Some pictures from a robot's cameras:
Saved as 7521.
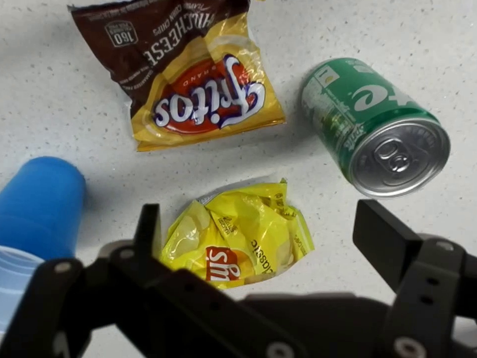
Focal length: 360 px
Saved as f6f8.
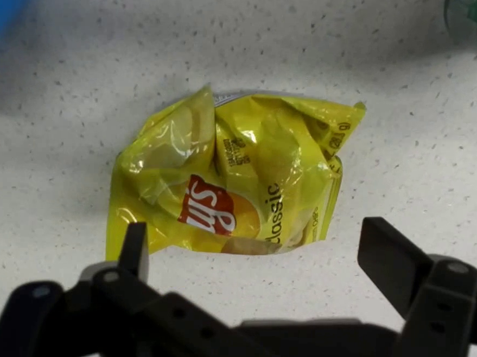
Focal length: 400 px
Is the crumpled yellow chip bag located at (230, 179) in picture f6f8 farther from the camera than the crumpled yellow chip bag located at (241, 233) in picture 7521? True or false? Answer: False.
